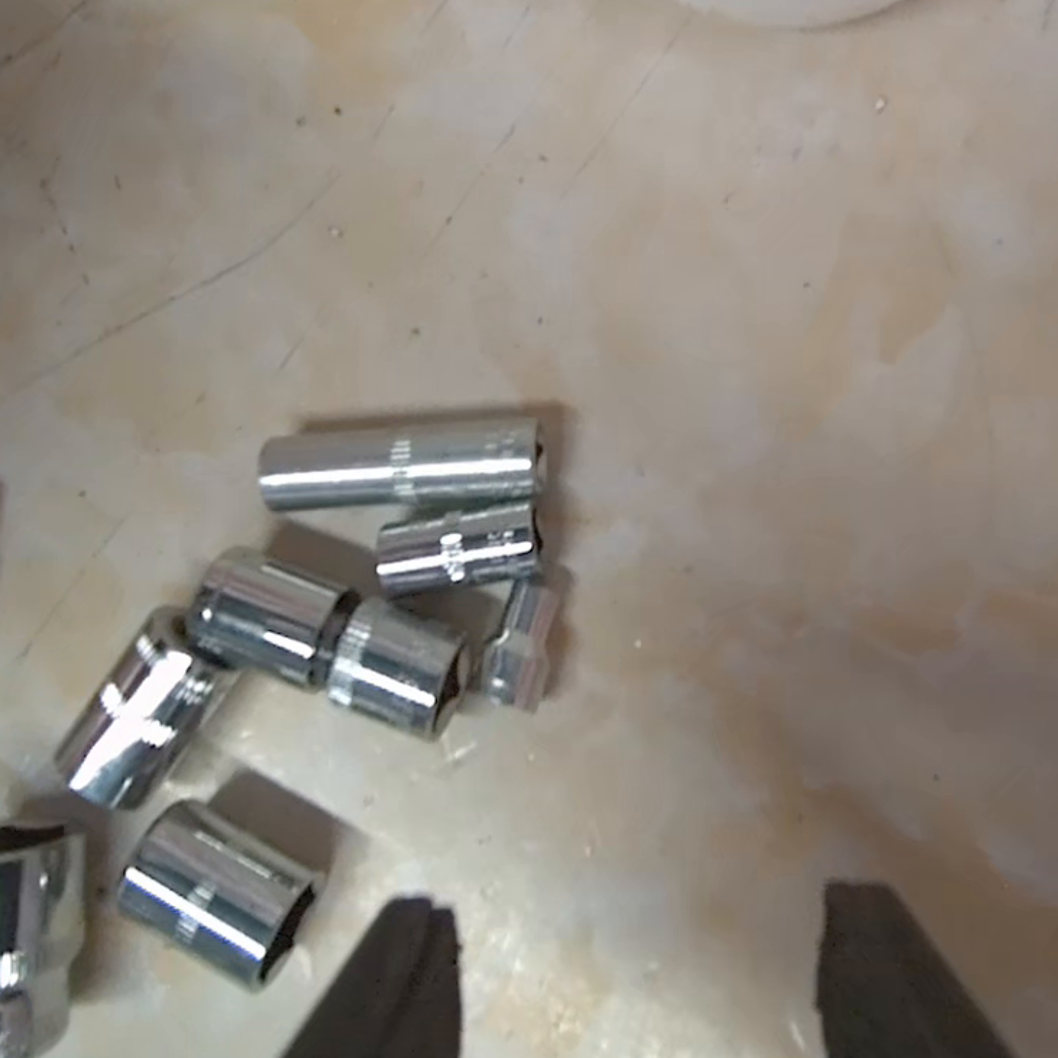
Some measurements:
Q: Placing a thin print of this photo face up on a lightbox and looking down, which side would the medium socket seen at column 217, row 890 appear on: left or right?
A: left
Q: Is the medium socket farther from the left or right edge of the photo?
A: right
